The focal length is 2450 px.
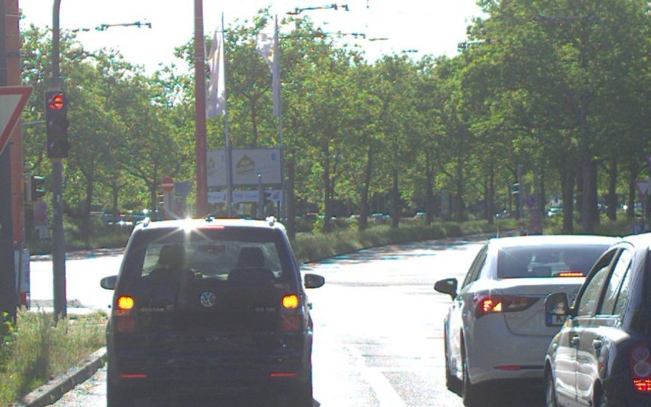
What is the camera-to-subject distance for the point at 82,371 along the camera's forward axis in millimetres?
23312

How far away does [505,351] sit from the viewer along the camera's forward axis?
66.2ft

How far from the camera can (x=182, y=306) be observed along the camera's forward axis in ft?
64.9

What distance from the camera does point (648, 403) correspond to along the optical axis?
1380 centimetres

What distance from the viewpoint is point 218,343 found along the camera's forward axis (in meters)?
19.8

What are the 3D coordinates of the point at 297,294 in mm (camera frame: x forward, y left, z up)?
(19863, 228, -735)

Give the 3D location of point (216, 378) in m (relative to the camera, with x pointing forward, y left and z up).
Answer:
(19.77, 0.89, -1.40)

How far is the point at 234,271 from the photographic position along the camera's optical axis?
65.5 feet

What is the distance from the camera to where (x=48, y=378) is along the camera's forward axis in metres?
22.2

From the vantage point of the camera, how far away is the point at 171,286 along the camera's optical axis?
1983 centimetres

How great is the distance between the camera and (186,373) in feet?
64.9
